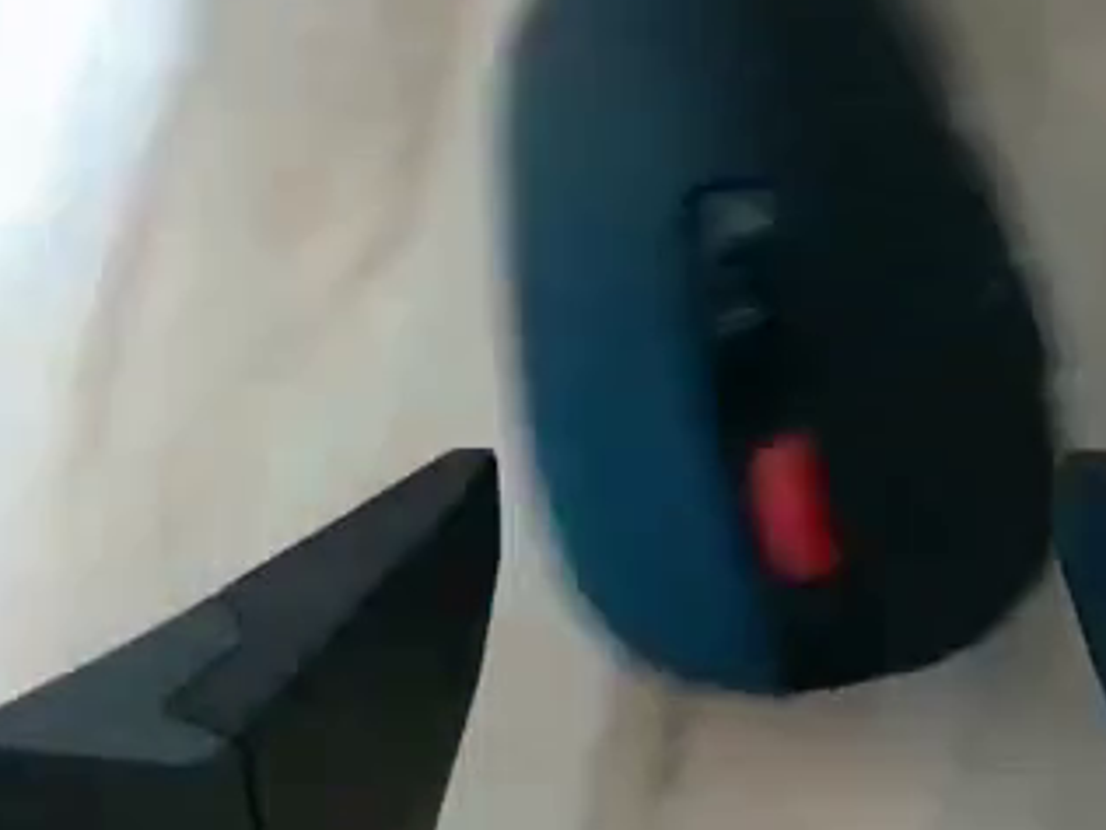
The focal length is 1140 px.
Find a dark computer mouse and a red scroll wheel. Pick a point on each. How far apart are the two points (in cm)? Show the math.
Dark computer mouse: pixel (764, 295), depth ≈ 11.8 cm
Red scroll wheel: pixel (789, 506), depth ≈ 12.1 cm
Offset across the image ≈ 2.2 cm
Depth offset = 12.1 − 11.8 = 0.3 cm
Total distance = √(offset across the image² + depth offset²) = √(2.2² + 0.3²) = 2.2 cm
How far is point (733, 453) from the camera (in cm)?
12.1
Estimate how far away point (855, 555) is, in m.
0.122
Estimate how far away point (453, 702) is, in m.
0.092
